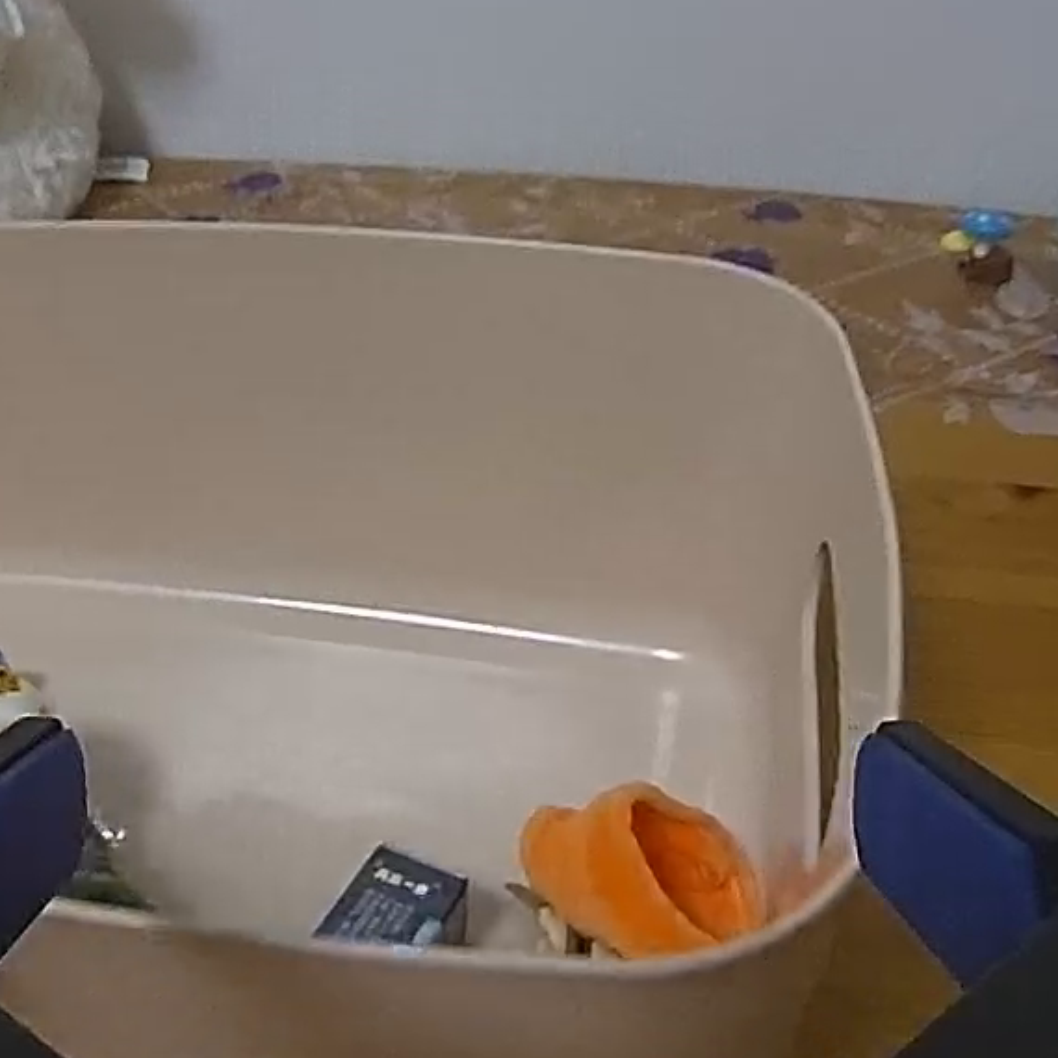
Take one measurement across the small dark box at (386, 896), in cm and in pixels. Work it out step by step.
Physical size ≈ 2.6 cm
Opposite edges: (339, 893), (469, 903)
Apparent size = √((469 - 339)² + (903 - 893)²) = 130 px
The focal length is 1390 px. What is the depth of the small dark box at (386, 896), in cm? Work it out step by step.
Depth = focal length × physical size / apparent size = 1390 × 2.6 / 130 = 27.8 cm
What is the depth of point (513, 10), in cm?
59.7
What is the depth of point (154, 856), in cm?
30.8
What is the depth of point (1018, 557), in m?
0.397
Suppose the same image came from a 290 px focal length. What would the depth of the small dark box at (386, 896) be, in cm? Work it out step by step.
Depth = focal length × physical size / apparent size = 290 × 2.6 / 130 = 5.8 cm
